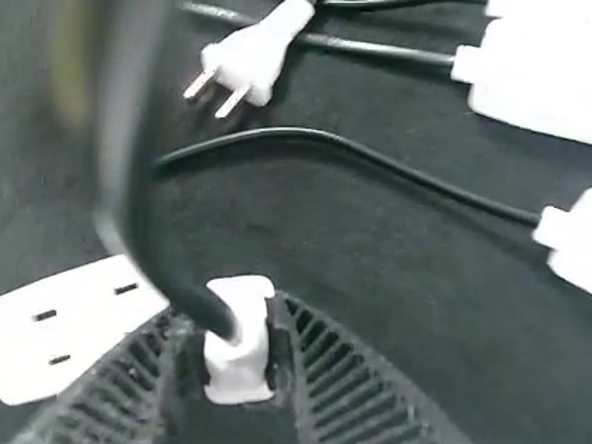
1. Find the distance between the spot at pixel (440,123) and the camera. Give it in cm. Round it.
21 centimetres.
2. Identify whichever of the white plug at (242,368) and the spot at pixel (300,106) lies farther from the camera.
The spot at pixel (300,106).
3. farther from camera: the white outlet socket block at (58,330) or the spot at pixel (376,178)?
The spot at pixel (376,178).
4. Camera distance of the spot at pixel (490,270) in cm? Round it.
19 centimetres.
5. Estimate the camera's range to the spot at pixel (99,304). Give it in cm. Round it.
17 centimetres.
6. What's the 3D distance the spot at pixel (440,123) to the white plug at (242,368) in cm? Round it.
12 centimetres.
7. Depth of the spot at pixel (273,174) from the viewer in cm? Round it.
20 centimetres.
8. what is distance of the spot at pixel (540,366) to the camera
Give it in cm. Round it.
19 centimetres.
